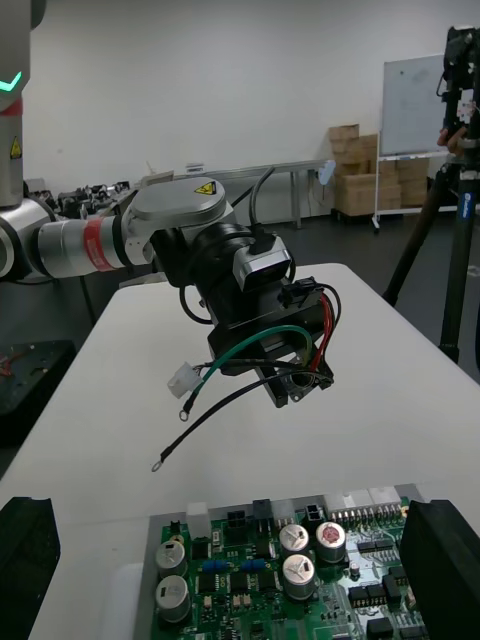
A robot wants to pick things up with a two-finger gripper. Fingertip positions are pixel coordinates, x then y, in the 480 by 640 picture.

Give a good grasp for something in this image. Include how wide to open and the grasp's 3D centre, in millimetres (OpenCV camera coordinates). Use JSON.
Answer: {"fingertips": [[156, 412], [226, 401]], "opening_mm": 48, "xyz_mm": [-30, 59, 271]}

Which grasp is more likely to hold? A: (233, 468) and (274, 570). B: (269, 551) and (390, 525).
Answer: B

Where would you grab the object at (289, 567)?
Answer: [[307, 485], [334, 580]]

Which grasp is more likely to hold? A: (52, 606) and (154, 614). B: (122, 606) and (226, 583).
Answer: B

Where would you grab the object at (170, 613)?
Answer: [[138, 603], [214, 602]]

